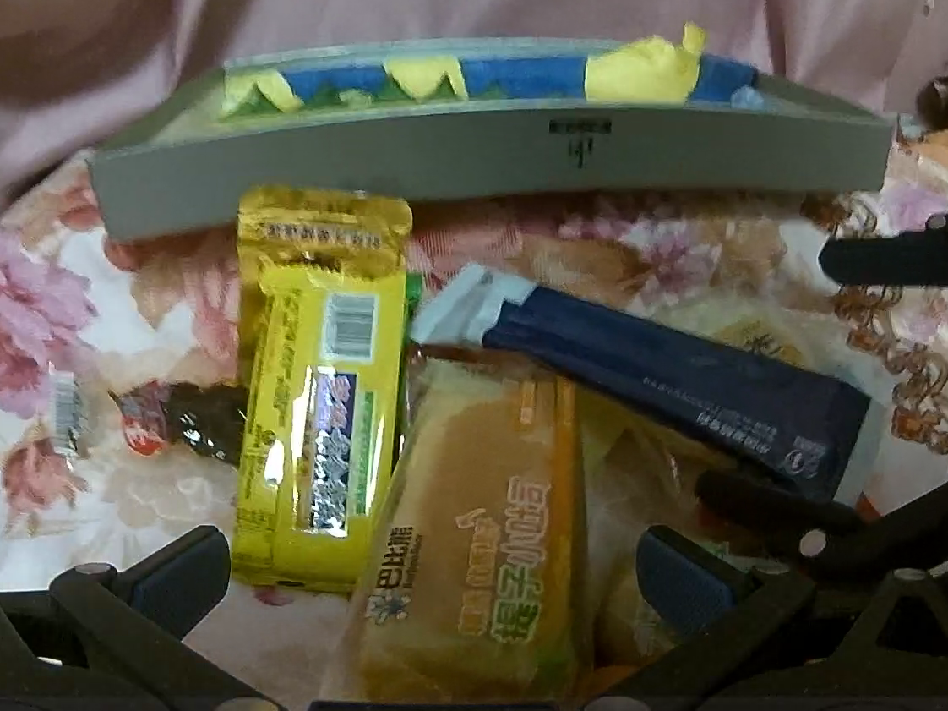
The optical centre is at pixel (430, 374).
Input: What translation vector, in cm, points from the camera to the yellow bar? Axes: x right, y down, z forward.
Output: (-3.4, 0.8, 19.8)
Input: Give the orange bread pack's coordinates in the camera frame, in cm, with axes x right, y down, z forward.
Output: (1.0, 3.7, 14.1)
